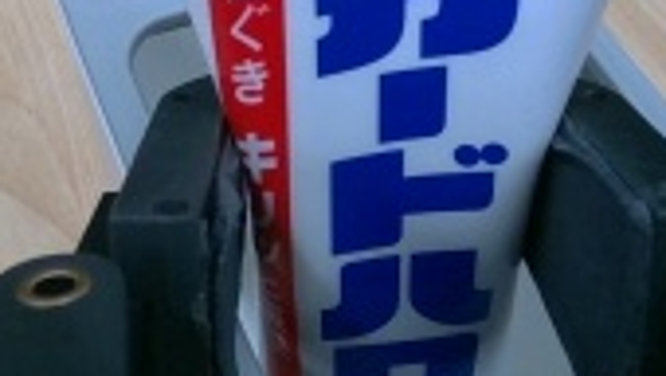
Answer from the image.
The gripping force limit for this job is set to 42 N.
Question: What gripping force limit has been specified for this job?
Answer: The gripping force limit has been specified as 42 N.

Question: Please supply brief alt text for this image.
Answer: Tube with Japanese lettering between dark gripper jaws

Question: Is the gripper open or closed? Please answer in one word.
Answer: Closed

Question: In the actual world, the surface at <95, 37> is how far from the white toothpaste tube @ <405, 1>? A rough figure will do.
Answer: 3 inches.

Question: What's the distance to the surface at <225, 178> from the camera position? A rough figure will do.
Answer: 3 inches.

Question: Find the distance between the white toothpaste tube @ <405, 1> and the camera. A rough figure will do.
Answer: 3 inches.

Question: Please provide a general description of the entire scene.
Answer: A white tube bearing large blue Japanese characters and a red stripe with white lettering stands between two dark gripper jaws. Behind it are a pale grey object and a light wood-toned surface.

